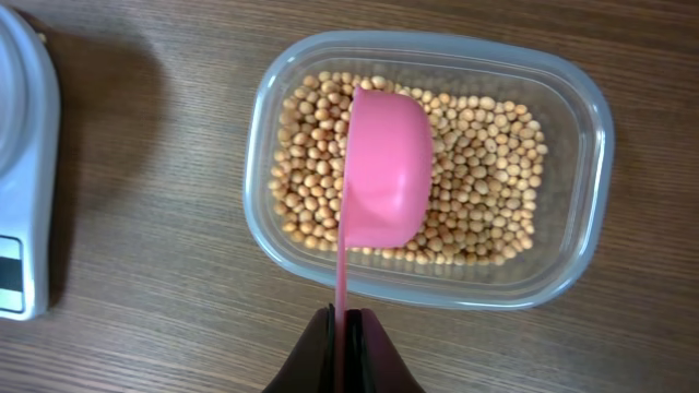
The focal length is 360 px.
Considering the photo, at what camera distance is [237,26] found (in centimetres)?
23.7

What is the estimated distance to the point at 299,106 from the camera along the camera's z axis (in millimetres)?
170

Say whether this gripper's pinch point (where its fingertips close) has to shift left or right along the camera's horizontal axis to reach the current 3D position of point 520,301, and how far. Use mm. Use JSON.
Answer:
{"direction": "right", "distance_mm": 79}

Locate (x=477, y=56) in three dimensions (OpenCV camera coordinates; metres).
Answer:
(0.058, -0.062, 0.155)

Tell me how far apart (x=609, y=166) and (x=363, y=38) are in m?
0.121

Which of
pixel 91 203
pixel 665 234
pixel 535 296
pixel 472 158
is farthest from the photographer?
pixel 91 203

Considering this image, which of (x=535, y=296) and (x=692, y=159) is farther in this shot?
(x=692, y=159)

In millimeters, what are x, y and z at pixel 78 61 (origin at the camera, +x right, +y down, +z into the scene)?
(-190, -95, 248)

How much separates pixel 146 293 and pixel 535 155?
0.872 feet

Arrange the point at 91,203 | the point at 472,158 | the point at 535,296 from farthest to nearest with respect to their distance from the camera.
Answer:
the point at 91,203
the point at 472,158
the point at 535,296

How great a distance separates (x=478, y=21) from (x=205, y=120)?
0.624ft

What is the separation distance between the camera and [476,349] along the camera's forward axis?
22.9 centimetres

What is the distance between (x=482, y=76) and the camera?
6.62 inches

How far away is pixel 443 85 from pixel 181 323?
9.11 inches

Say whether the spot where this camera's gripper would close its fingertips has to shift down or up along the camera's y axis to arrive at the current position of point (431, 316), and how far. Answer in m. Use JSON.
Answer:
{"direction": "down", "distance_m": 0.044}

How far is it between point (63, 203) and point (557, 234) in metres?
0.316

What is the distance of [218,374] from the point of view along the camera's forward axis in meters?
0.247

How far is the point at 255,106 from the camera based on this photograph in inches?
6.44

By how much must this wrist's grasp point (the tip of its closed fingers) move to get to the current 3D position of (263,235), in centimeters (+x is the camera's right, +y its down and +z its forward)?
(-3.8, -1.7, 7.0)

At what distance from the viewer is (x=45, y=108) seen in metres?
0.232

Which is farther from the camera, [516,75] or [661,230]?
[661,230]

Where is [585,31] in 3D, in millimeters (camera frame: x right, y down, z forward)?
(148, -102, 216)

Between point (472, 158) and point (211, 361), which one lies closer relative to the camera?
point (472, 158)

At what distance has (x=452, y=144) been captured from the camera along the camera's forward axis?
19.5cm

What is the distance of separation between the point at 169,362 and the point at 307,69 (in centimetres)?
22.5

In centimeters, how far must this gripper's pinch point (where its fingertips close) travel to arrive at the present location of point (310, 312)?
15.3

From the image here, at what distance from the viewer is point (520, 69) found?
15.5cm
